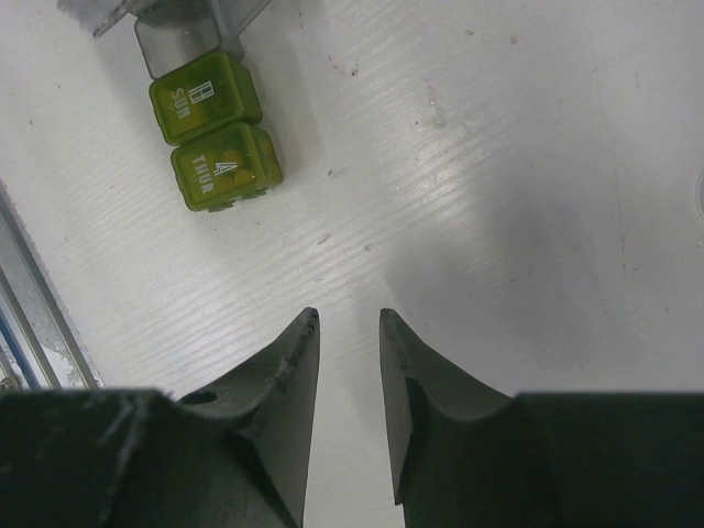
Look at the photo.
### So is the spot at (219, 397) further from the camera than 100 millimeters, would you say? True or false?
false

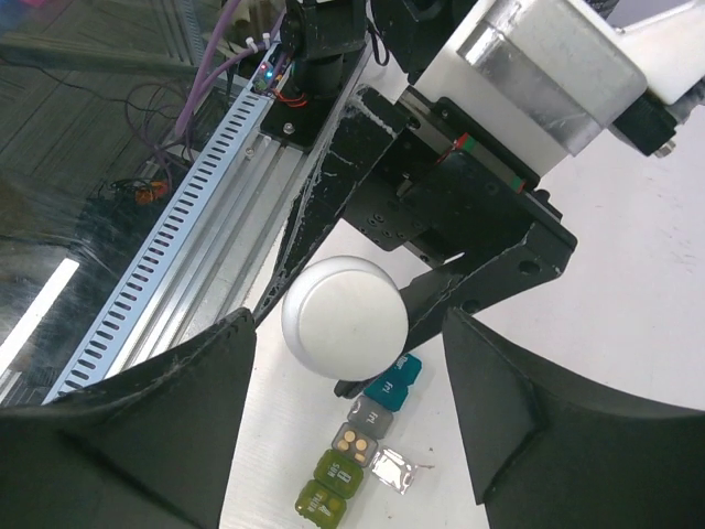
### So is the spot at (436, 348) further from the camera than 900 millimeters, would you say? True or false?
false

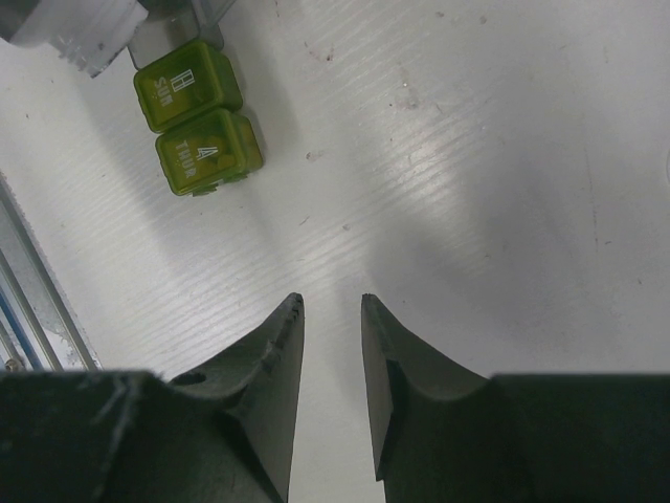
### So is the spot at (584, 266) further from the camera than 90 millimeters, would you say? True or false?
true

